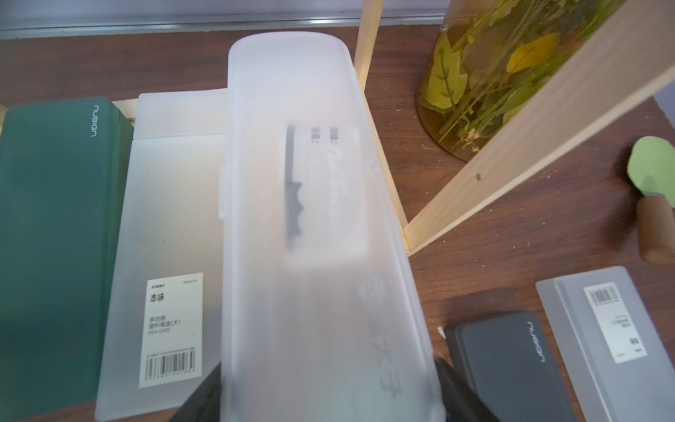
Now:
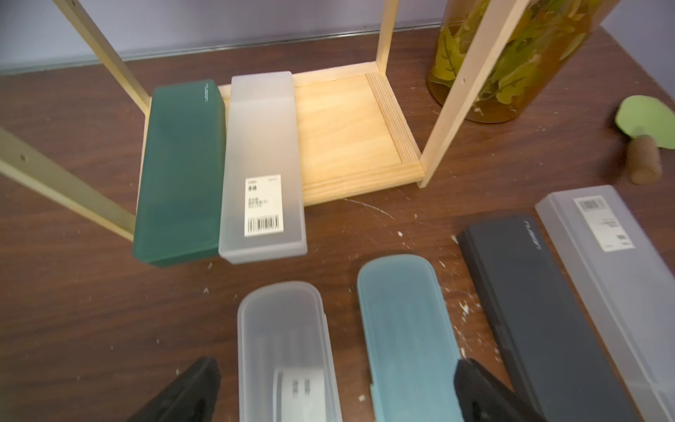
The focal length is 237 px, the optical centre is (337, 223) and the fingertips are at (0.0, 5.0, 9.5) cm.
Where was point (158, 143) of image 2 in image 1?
[8, 210]
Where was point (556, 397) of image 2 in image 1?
out of view
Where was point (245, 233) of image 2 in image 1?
[140, 381]
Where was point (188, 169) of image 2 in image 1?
[56, 262]
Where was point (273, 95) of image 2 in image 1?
[201, 129]
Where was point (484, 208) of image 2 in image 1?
[478, 287]
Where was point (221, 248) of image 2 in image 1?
[99, 410]
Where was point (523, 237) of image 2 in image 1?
[525, 346]
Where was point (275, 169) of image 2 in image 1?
[195, 264]
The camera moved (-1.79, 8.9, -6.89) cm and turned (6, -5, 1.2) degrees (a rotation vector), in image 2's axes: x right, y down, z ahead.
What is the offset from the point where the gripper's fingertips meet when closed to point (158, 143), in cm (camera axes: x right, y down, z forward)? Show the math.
Same point in image 1: (8, 210)
Lens distortion: small
With the camera's turn undone = (8, 210) rotated by (-6, 5, -1.2) degrees = (62, 241)
Shift in y = 241 − 143 = 98 px
Pixels from centre = 241 − 223 = 18 px
Depth = (focal length × move down − pixels from centre × move ahead) ÷ shift = (237 × 8.9 − 18 × (-6.89)) ÷ 98 = (2109.3 − (-124.02)) ÷ 98 = 2233.32 ÷ 98 = 22.8 cm
Right of the camera ≈ -17.2 cm
Down from the camera ≈ -7.3 cm
From the fingertips = (right, down, depth) − fingertips = (-17.2, -7.3, 22.8) − (0.0, 5.0, 9.5) = (-17.2, -12.3, 13.3) cm
Would the fingertips close on that exact spot? no
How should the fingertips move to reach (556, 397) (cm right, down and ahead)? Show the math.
Same point in image 1: out of view, so can't triangulate
Estimated depth ≈ 17.8 cm
Right of the camera ≈ 16.6 cm
Down from the camera ≈ 12.3 cm
From the fingertips = (right, down, depth) − fingertips = (16.6, 12.3, 17.8) − (0.0, 5.0, 9.5) = (16.6, 7.3, 8.3) cm
Would the fingertips close on that exact spot? no
